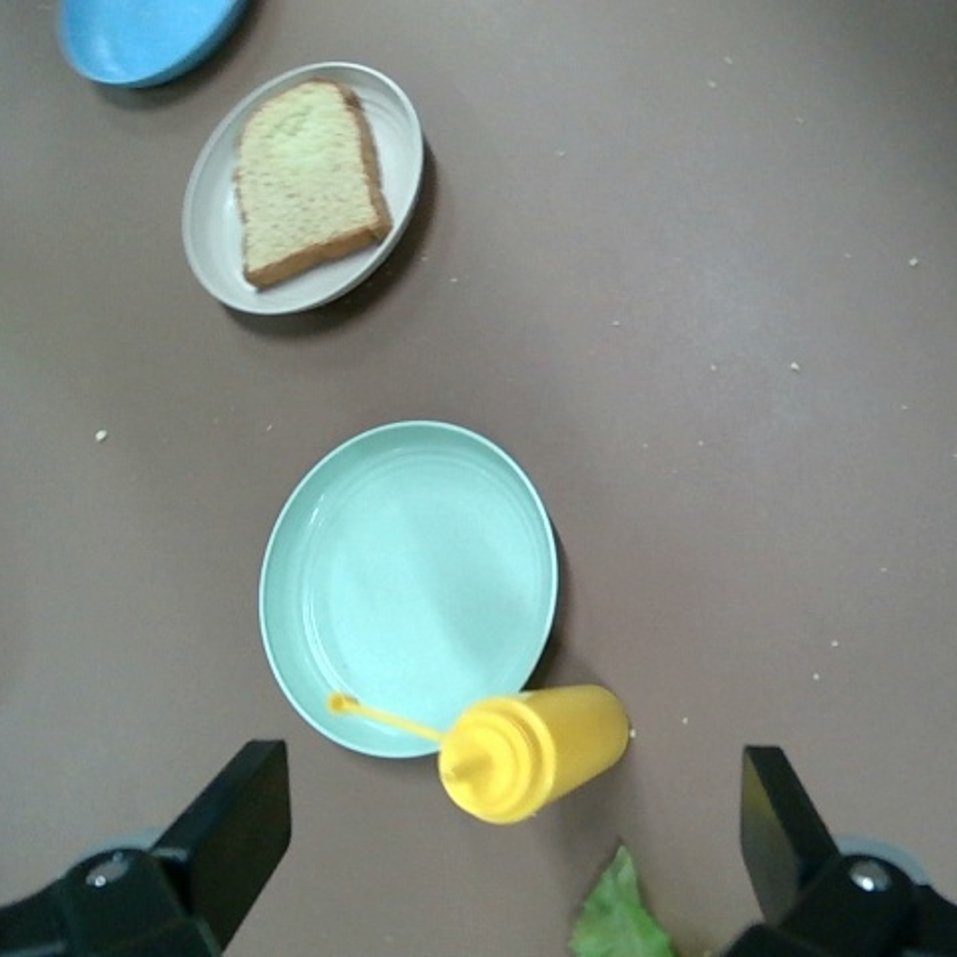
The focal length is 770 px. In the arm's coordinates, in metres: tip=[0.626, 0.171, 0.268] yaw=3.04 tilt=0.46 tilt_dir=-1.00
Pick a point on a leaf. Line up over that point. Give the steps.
Leaf: pixel (615, 926)
Spot straight below the gripper: (700, 703)
Error right in the picture ≈ -0.049 m
Error up in the picture ≈ -0.112 m
Picture right, in the arm's axes = (cos(yaw), sin(yaw)) = (cos(3.04), sin(3.04)) = (-0.995, 0.101)
Picture up, in the arm's axes = (-sin(yaw), cos(yaw)) = (-0.101, -0.995)
Move = error right × picture right + error up × picture up = -0.049 × (-0.995, 0.101) + (-0.112) × (-0.101, -0.995) = (0.060, 0.106) m
New position = tip + move = (0.626, 0.171) + (0.060, 0.106) = (0.686, 0.277) m
Length of the move = √(0.060² + 0.106²) = 0.122 m
Lined up to begin with (within 0.02 m)? 0.122 ≥ 0.02, so no
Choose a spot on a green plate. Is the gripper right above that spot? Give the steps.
Green plate: pixel (411, 569)
Spot straight below the gripper: (700, 703)
Error right in the picture ≈ -0.173 m
Error up in the picture ≈ 0.081 m
Picture right, in the arm's axes = (cos(yaw), sin(yaw)) = (cos(3.04), sin(3.04)) = (-0.995, 0.101)
Picture up, in the arm's axes = (-sin(yaw), cos(yaw)) = (-0.101, -0.995)
Move = error right × picture right + error up × picture up = -0.173 × (-0.995, 0.101) + 0.081 × (-0.101, -0.995) = (0.164, -0.098) m
New position = tip + move = (0.626, 0.171) + (0.164, -0.098) = (0.790, 0.073) m
Length of the move = √(0.164² + (-0.098)²) = 0.191 m
Lined up (within 0.02 m)? 0.191 ≥ 0.02, so no
